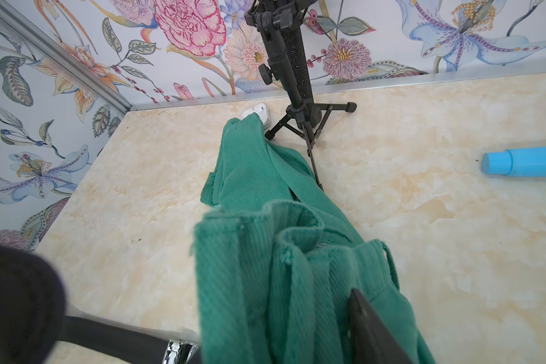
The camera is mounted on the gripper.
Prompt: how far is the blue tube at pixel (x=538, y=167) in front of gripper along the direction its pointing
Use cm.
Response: 15.8 cm.

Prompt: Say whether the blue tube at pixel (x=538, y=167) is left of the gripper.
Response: No

